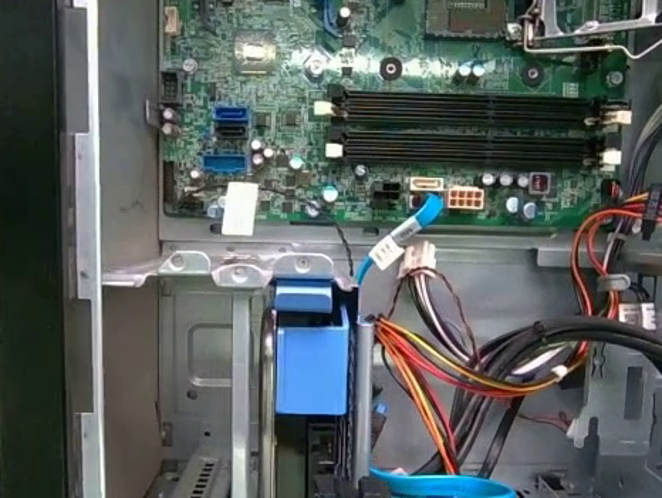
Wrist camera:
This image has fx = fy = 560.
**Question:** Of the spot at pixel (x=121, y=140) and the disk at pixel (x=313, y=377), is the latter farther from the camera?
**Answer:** No

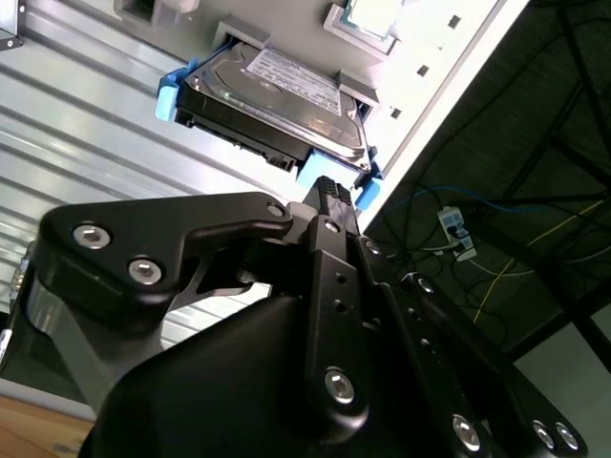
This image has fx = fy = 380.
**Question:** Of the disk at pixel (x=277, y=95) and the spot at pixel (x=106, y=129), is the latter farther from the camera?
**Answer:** Yes

